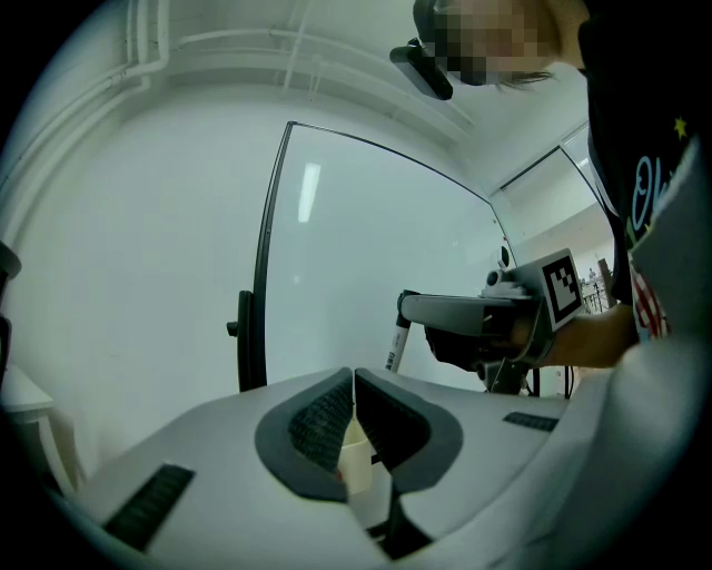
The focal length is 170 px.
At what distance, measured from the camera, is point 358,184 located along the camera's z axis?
387 mm

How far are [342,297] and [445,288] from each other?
10.44 inches

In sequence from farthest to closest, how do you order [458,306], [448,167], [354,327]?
[448,167] → [354,327] → [458,306]

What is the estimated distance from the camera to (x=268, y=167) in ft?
1.045

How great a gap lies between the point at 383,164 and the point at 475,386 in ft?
2.232

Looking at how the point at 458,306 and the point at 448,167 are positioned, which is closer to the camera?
the point at 458,306

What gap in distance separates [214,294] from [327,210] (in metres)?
0.263

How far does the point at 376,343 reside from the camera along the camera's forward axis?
0.937 feet

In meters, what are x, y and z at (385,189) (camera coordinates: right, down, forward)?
(0.076, -0.258, 0.416)

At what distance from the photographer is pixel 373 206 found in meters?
0.380

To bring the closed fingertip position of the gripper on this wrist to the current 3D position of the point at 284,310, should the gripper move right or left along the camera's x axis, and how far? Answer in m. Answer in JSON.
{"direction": "left", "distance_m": 0.123}

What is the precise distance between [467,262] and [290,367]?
0.536 metres

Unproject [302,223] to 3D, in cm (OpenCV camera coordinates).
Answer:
(-10.7, -11.9, 30.4)

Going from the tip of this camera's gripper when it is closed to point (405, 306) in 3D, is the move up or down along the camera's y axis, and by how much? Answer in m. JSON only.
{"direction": "up", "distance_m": 0.032}

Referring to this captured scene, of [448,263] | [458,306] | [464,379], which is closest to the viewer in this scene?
[458,306]

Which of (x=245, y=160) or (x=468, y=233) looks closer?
(x=245, y=160)

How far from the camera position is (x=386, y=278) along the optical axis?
333 millimetres

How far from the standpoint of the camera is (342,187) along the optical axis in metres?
0.365

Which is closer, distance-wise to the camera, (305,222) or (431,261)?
(305,222)

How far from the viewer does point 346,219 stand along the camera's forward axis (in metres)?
0.341

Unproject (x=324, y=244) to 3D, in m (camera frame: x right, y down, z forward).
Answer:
(-0.062, -0.077, 0.307)

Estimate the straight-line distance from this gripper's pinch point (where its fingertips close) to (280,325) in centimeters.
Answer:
18.2

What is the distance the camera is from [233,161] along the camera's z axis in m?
0.291

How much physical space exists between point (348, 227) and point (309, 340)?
0.230 metres

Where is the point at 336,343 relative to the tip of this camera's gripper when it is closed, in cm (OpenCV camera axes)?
(-4.2, 4.2, 15.3)

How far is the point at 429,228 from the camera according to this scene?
17.09 inches

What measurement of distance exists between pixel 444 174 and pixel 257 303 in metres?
0.807
